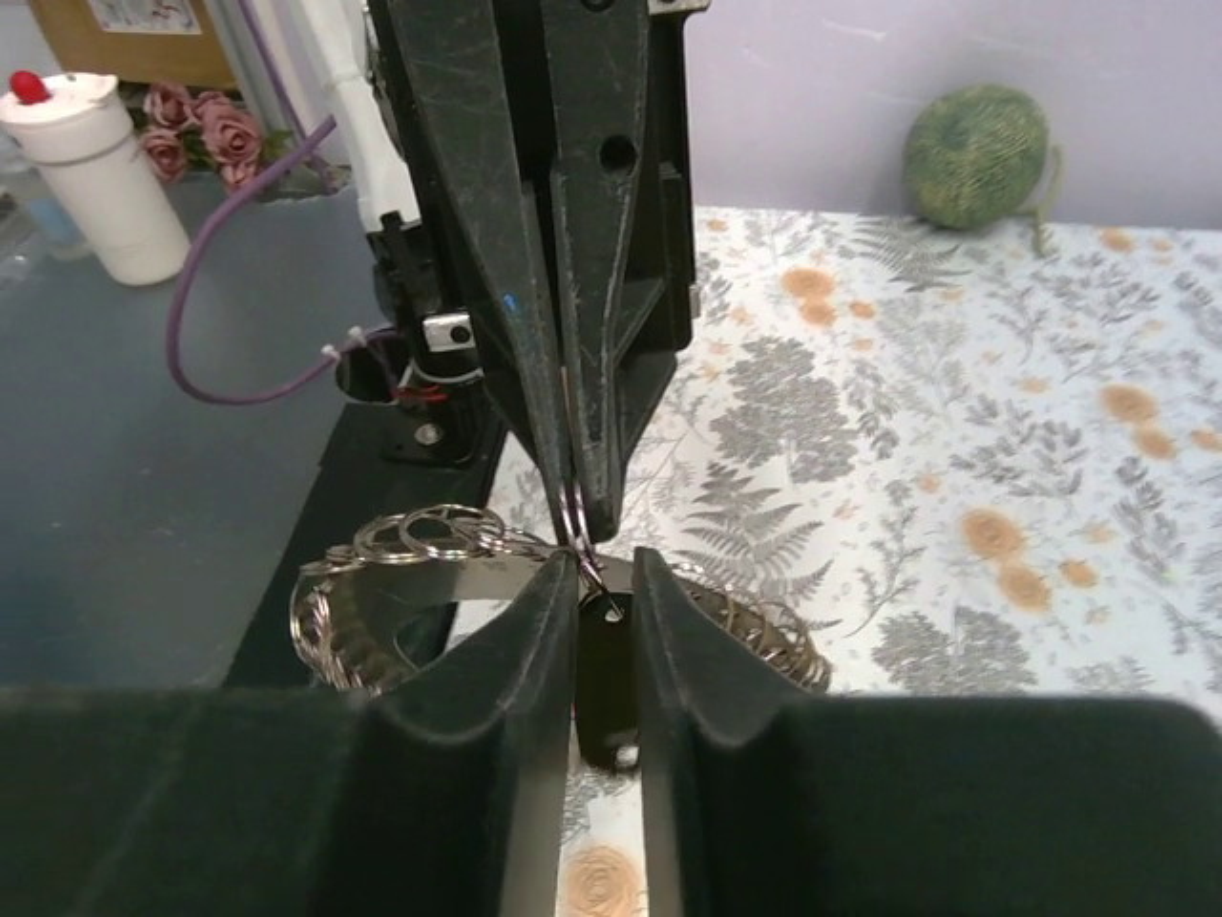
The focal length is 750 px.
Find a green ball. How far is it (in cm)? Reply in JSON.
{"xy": [976, 157], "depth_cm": 62.5}
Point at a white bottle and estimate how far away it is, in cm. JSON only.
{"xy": [86, 172], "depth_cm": 60.9}
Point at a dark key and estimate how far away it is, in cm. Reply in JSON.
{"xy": [608, 665], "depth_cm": 13.9}
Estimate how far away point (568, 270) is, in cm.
15.7
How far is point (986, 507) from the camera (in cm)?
50.2
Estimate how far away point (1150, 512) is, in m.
0.49
